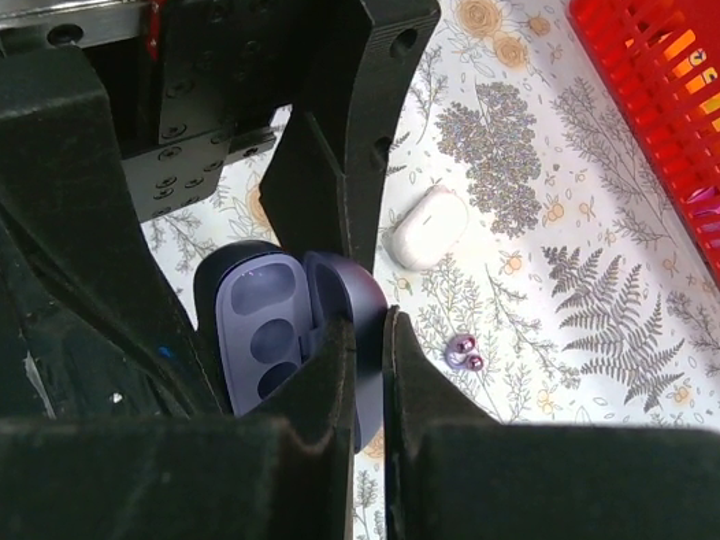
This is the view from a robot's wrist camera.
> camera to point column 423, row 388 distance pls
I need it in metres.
Roughly 0.091 metres from the viewpoint.
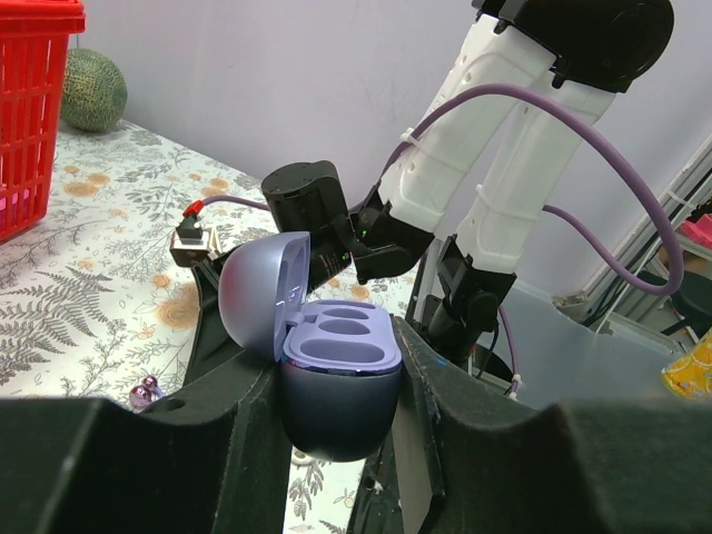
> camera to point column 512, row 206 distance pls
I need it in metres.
Roughly 0.417 metres from the viewpoint.
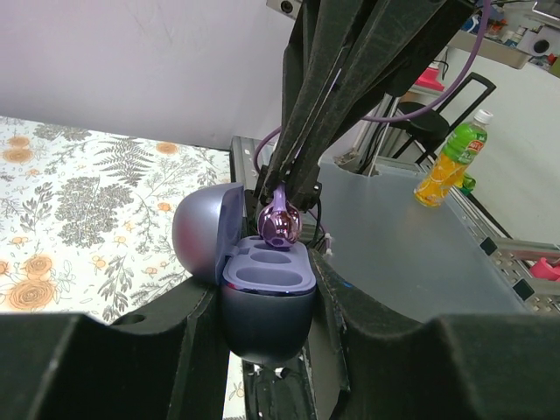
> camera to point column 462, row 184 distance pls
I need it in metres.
Roughly 2.340 metres from the viewpoint.
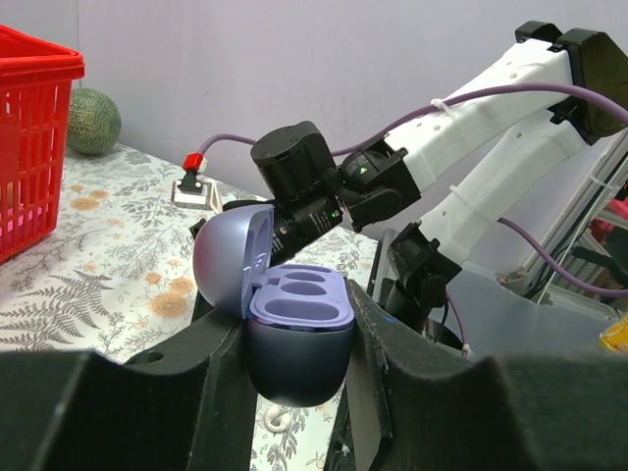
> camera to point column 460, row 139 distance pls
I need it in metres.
Roughly 0.390 metres from the viewpoint.
